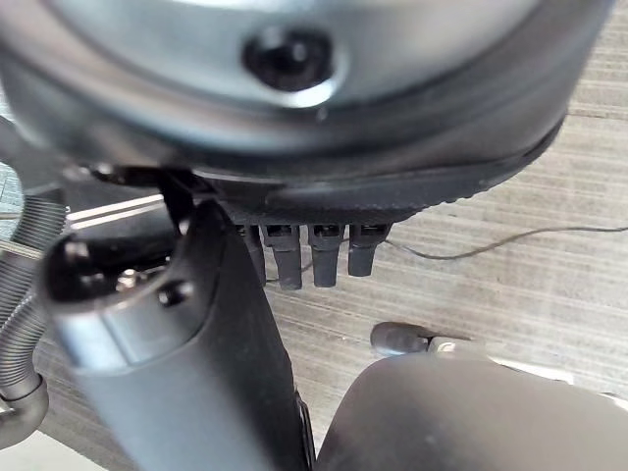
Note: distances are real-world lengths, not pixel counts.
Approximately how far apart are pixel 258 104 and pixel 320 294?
62.4cm

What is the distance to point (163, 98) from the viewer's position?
4.6cm

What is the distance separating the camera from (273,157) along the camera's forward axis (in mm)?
54

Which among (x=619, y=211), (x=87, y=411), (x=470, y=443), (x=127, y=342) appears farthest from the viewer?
(x=87, y=411)

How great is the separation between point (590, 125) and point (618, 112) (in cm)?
4.7

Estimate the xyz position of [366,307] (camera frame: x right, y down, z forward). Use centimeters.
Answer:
(11.2, 13.0, 62.2)

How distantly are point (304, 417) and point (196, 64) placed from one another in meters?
0.084

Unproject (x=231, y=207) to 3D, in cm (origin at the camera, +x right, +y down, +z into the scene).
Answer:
(-1.9, -0.9, 7.0)

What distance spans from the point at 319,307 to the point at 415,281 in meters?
0.213

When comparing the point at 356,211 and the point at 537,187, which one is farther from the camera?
the point at 537,187

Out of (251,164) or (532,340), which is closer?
(251,164)

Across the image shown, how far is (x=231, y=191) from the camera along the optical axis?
6.3cm

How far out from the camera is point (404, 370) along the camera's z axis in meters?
0.093

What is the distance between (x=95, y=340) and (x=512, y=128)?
81 mm

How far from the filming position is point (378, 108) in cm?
5.0

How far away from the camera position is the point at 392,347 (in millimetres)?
593

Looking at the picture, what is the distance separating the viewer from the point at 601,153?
50.5 centimetres

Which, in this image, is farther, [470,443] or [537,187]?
[537,187]

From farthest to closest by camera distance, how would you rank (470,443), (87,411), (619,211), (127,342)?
1. (87,411)
2. (619,211)
3. (470,443)
4. (127,342)

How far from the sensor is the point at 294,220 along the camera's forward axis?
8.2 cm

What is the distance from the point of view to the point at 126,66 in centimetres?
4.2

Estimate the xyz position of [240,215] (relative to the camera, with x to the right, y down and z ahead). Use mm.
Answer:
(-19, -8, 76)

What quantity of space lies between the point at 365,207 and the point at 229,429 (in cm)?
5.5
